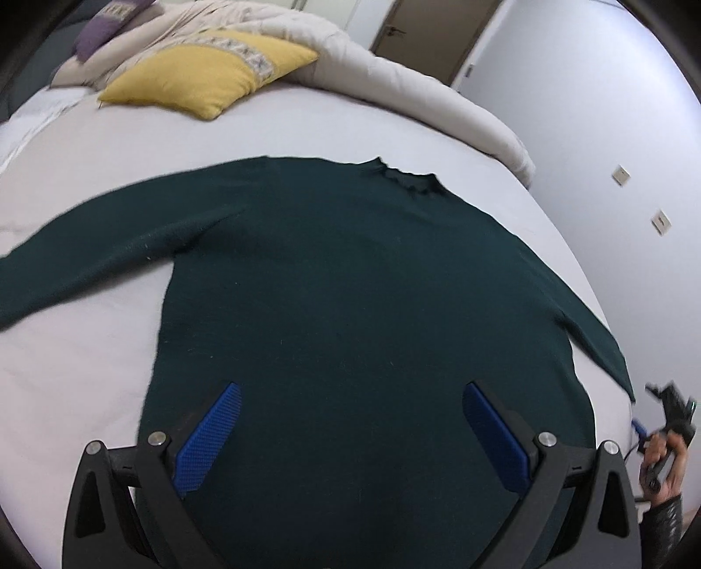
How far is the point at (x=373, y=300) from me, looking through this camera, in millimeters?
approximately 212mm

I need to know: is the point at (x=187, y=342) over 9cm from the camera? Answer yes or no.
yes

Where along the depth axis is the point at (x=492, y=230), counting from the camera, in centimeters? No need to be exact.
approximately 36cm

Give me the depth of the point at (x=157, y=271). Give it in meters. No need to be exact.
approximately 0.17m

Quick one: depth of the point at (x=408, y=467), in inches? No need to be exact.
approximately 6in

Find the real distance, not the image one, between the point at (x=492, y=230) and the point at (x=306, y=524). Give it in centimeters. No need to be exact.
approximately 42cm

